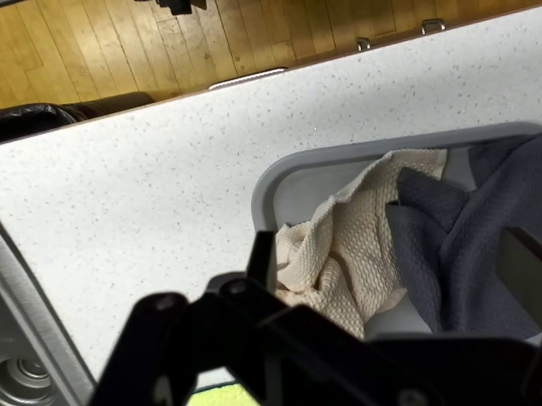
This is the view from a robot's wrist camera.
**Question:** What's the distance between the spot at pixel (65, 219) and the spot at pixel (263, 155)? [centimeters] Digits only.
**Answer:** 20.8

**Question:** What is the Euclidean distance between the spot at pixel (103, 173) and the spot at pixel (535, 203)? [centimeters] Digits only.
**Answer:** 39.9

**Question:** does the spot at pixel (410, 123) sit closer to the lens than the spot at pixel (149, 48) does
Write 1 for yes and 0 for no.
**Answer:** 1

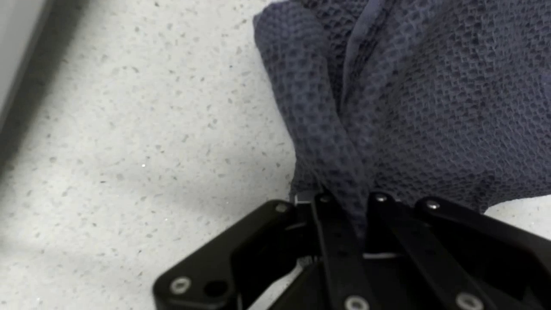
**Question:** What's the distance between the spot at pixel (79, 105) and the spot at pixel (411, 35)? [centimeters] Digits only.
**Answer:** 14.9

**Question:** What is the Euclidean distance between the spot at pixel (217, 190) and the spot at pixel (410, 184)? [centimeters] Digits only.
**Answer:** 10.7

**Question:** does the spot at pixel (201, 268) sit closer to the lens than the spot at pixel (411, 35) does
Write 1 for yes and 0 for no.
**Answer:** 1

